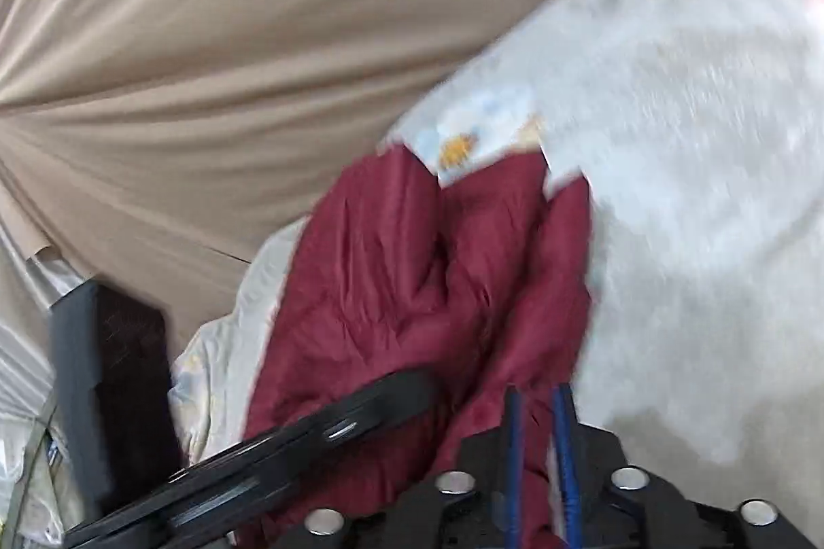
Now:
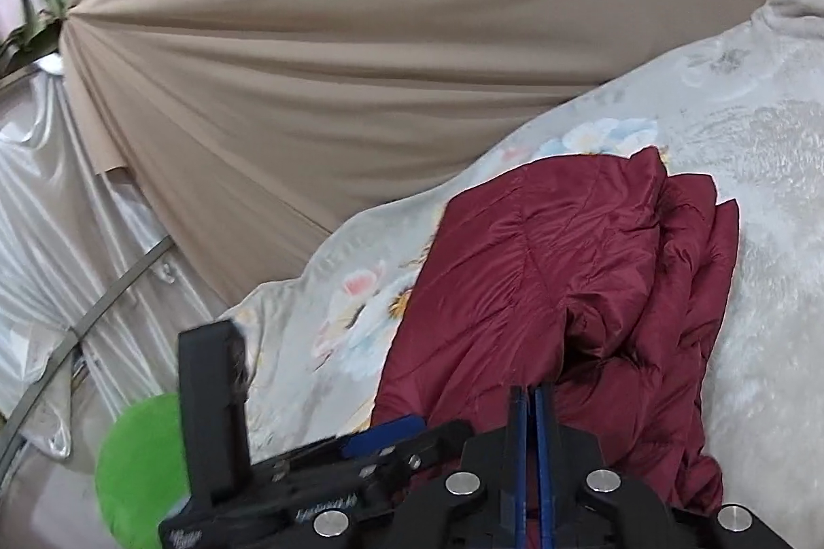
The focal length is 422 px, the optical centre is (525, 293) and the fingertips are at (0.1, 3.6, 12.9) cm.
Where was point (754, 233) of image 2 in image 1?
[629, 211]
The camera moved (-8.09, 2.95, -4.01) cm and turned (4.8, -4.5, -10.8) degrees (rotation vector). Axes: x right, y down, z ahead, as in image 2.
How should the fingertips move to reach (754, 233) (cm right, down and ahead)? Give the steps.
In image 1: (629, 211)
Lens distortion: too large to triangulate
Estimated depth ≈ 27.5 cm
Right of the camera ≈ 16.8 cm
Down from the camera ≈ -4.4 cm
Offset = (right, down, depth) - fingertips = (16.8, -4.4, 27.5) - (0.1, 3.6, 12.9) = (16.7, -8.0, 14.6) cm
Between the fingers? no
